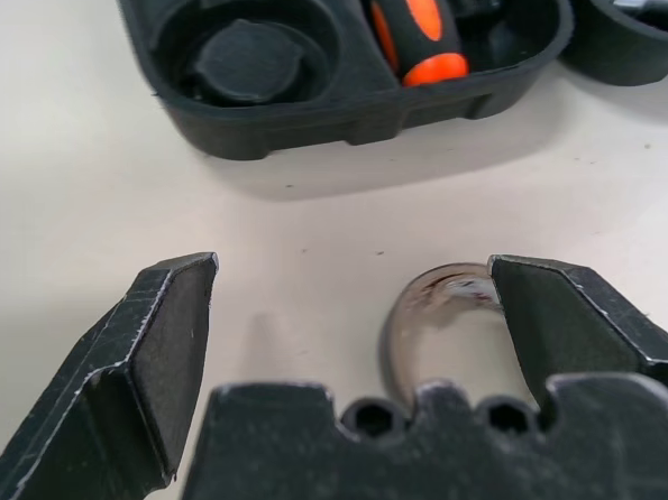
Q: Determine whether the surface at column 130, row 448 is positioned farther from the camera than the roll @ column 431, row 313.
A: nope
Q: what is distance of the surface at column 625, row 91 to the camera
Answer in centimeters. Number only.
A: 17.1
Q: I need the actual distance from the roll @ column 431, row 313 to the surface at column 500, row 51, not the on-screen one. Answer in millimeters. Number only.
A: 100
